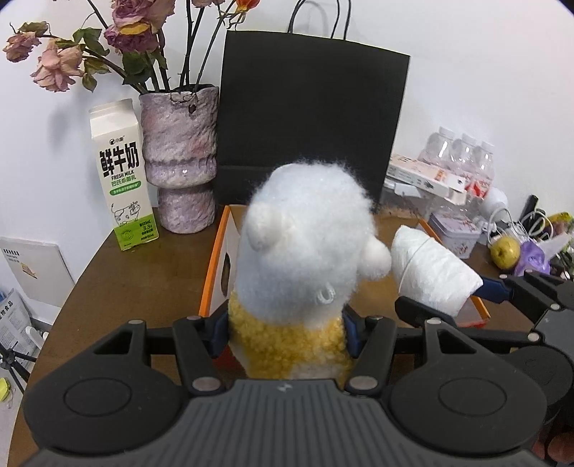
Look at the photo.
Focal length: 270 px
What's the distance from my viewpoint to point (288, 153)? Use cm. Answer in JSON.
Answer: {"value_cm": 36.9}
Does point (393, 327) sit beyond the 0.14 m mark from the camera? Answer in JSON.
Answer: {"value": false}
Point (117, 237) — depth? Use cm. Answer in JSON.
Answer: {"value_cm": 37.1}
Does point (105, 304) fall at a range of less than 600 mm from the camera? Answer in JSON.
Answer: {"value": true}
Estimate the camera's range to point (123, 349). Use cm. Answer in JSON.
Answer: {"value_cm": 7.8}
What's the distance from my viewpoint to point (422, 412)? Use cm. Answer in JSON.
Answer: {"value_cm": 4.4}
